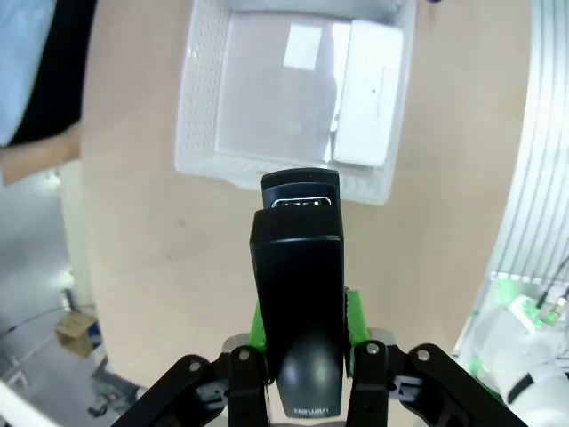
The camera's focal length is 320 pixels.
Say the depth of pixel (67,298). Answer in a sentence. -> I'd estimate 176.9 cm.
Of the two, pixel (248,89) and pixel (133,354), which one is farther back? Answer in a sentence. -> The more distant is pixel (133,354).
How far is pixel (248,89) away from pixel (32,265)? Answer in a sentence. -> It's about 221.4 cm.
